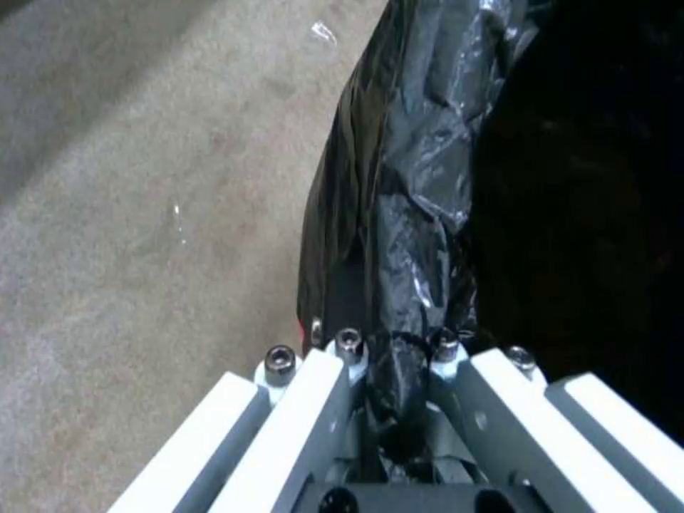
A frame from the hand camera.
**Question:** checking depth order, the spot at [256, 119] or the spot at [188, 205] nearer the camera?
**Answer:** spot at [188, 205]

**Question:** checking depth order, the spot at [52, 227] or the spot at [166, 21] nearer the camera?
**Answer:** spot at [52, 227]

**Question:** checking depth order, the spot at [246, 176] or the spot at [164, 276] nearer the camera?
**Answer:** spot at [164, 276]

